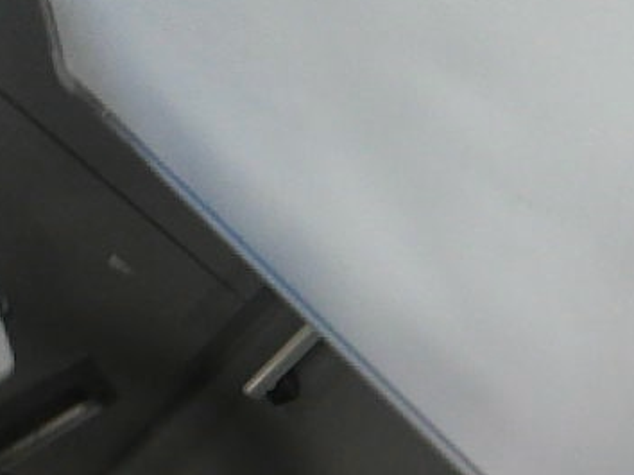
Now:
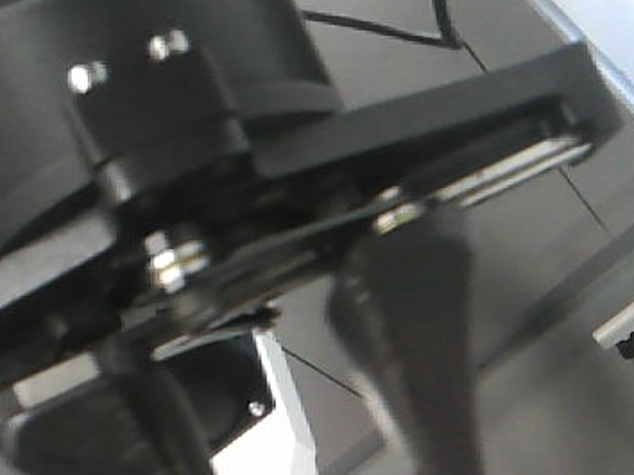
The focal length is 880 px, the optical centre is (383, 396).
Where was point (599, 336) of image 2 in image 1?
[248, 389]
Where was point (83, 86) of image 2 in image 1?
out of view
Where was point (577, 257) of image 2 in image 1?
[218, 318]
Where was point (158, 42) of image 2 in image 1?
out of view
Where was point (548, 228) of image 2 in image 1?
[185, 296]
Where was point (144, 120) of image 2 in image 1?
out of view
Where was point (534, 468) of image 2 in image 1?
out of view
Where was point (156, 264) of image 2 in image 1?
out of view
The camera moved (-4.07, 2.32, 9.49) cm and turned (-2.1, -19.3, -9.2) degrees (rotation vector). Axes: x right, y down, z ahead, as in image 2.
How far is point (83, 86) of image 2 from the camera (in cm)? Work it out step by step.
Same point in image 1: out of view, so can't triangulate
Depth by eye ≈ 12.7 cm
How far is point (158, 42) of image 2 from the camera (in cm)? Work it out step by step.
Same point in image 1: out of view, so can't triangulate
Depth by eye ≈ 13.1 cm
